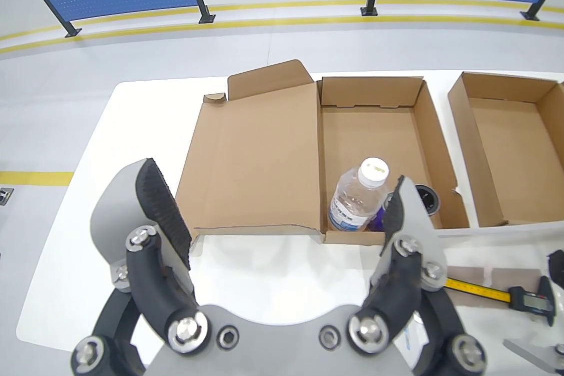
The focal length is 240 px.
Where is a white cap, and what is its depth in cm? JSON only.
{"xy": [374, 171], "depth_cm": 26.1}
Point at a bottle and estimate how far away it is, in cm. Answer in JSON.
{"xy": [361, 191], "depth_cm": 28.4}
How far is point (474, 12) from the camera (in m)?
2.00
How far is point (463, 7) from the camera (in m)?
2.04
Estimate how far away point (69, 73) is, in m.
1.97
